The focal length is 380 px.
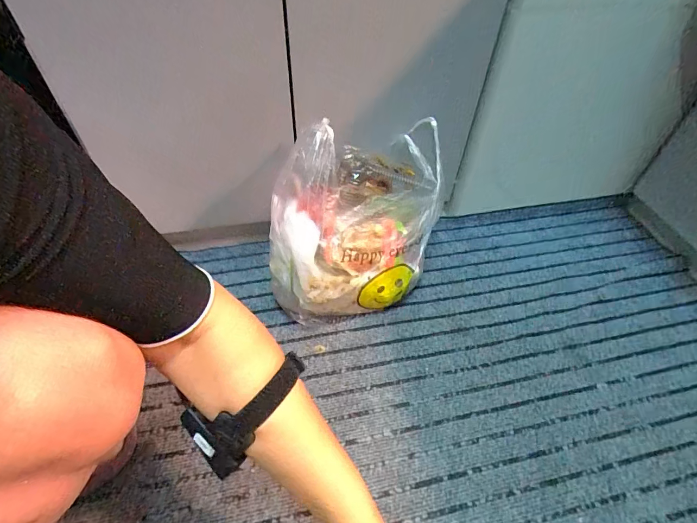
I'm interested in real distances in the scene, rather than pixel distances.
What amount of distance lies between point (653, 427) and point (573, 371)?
0.117m

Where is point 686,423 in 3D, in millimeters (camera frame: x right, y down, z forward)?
(484, 231, 547)

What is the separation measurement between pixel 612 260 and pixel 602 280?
7.1 cm

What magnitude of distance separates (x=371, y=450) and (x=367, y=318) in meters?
0.204

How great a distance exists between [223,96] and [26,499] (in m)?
0.535

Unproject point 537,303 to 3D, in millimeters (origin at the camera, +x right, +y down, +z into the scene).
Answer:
(333, 73, 677)

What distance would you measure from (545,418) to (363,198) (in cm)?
41.1

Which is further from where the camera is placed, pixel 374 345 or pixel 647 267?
pixel 647 267

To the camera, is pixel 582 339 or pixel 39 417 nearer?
pixel 39 417

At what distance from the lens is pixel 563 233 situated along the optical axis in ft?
2.624

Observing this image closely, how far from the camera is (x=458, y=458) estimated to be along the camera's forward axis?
511mm

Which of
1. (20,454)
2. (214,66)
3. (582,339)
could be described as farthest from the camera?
(582,339)

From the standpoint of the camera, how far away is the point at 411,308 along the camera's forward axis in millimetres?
663

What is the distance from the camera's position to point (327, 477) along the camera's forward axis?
0.306m

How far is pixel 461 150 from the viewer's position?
736 mm

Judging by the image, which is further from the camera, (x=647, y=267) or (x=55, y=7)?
(x=647, y=267)

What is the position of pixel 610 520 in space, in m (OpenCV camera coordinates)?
(0.322, 0.318, 0.471)

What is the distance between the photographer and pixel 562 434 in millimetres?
534

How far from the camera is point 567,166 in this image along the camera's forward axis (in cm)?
84.8

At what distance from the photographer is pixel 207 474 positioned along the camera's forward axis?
1.605ft

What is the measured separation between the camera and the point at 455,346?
616mm

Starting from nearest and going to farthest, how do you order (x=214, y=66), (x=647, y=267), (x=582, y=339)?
(x=214, y=66), (x=582, y=339), (x=647, y=267)

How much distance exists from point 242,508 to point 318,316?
274mm
